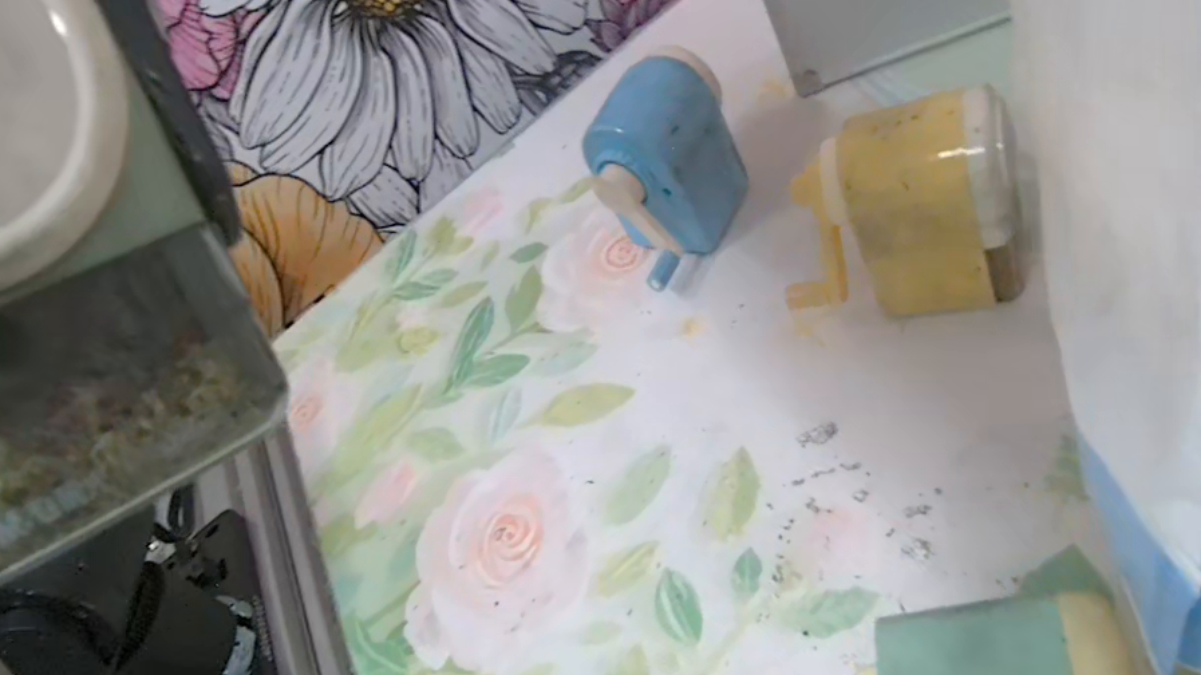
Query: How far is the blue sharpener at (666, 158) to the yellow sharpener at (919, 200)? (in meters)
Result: Estimated: 0.133 meters.
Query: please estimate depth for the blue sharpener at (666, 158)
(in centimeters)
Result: Roughly 44.5 centimeters from the viewpoint.
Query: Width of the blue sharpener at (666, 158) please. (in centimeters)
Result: About 7.5 centimeters across.
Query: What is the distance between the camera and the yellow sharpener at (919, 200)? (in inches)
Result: 14.3 inches or so.
